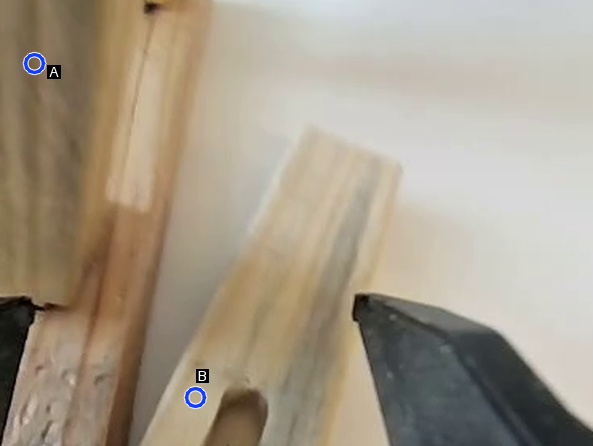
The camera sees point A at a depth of 6 cm.
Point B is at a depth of 10 cm.
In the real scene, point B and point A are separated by 7 cm, point to point.
